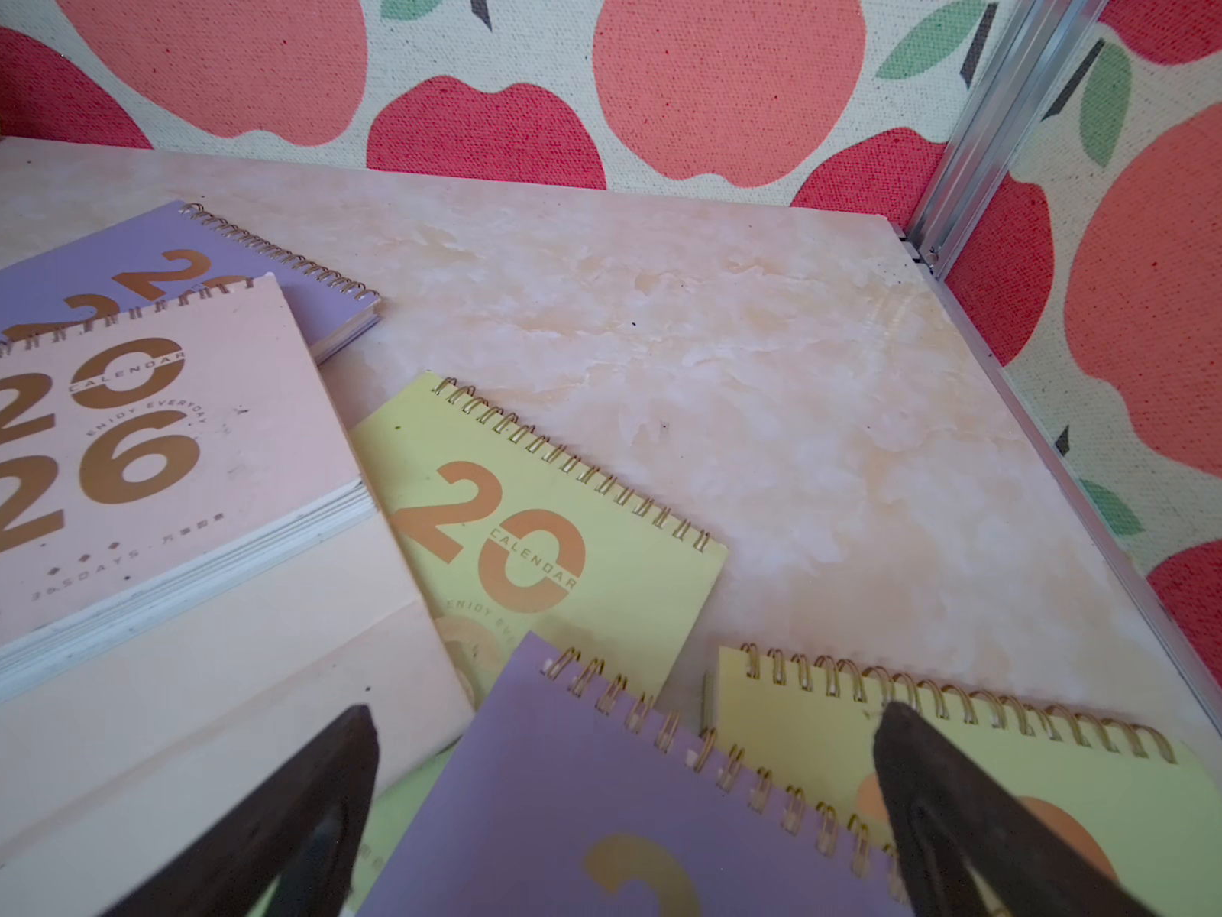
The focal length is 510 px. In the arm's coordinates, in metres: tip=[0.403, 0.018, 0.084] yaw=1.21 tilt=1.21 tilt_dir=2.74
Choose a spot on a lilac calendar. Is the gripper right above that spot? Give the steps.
Lilac calendar: at (584, 810)
Where the gripper would land: (604, 795)
Gap right in the picture ≈ -0.005 m
Gap up in the picture ≈ -0.004 m
Picture right, in the arm's axes = (cos(yaw), sin(yaw)) = (cos(1.21), sin(1.21)) = (0.353, 0.936)
Picture up, in the arm's axes = (-sin(yaw), cos(yaw)) = (-0.936, 0.353)
Move = gap right × picture right + gap up × picture up = -0.005 × (0.353, 0.936) + (-0.004) × (-0.936, 0.353) = (0.002, -0.006) m
Target = tip + move = (0.403, 0.018) + (0.002, -0.006) = (0.405, 0.012) m
Length of the move = √(0.002² + (-0.006)²) = 0.006 m
Lined up (within 0.02 m)? 0.006 < 0.02, so yes
